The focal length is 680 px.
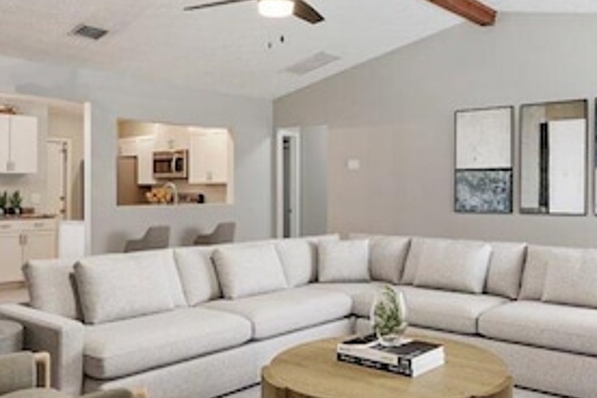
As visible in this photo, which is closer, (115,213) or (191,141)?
(115,213)

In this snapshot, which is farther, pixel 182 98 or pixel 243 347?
pixel 182 98

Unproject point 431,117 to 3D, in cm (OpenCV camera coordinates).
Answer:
(143, -90, 757)

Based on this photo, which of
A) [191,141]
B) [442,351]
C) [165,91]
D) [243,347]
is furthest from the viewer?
[191,141]

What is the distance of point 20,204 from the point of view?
8.26m

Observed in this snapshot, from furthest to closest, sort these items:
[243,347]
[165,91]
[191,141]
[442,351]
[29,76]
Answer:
[191,141] → [165,91] → [29,76] → [243,347] → [442,351]

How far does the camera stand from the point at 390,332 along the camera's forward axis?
3.58m

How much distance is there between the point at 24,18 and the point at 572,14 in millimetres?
4955

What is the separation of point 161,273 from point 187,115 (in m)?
3.68

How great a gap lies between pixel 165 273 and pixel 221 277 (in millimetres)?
559

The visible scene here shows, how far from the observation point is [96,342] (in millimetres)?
3618

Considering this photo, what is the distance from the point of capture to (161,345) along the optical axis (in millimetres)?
3795

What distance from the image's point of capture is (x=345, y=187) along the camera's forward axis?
8330 mm

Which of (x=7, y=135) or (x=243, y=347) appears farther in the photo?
(x=7, y=135)

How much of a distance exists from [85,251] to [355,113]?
11.6ft

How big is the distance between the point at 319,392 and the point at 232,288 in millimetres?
1962

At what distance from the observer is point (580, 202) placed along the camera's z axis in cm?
663

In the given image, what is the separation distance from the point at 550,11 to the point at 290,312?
4.06 m

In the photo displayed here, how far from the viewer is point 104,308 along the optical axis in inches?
159

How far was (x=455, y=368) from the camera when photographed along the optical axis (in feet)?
11.3

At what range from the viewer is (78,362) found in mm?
3545

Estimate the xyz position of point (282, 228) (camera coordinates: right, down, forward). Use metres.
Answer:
(-0.26, 0.41, 9.67)

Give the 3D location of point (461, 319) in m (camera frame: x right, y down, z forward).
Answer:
(1.10, 0.82, 4.79)
